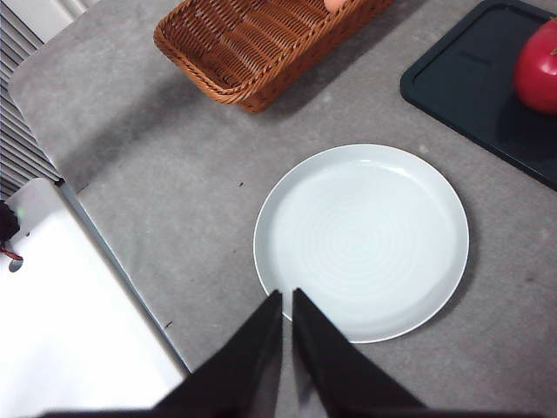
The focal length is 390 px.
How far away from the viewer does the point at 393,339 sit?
31.5 cm

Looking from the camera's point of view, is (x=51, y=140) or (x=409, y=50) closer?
(x=409, y=50)

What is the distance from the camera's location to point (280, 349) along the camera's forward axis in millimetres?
112

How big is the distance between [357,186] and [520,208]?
0.14 m

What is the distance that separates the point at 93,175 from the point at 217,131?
0.17 meters

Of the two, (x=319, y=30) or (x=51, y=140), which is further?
(x=51, y=140)

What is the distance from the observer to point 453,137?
37.8 centimetres

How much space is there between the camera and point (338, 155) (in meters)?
0.39

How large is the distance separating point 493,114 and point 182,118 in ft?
1.14

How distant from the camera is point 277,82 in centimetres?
43.1

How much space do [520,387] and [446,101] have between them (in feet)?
0.85

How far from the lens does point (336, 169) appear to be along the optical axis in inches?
15.41

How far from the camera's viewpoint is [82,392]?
1.210 feet

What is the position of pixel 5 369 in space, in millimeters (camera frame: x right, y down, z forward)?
(-288, 167, 402)

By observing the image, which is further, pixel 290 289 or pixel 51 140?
pixel 51 140

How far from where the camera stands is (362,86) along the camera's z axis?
43.5 centimetres

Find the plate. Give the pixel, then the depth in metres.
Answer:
[361, 243], 0.354 metres

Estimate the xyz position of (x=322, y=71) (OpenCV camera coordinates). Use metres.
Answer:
(0.043, -0.159, 0.461)
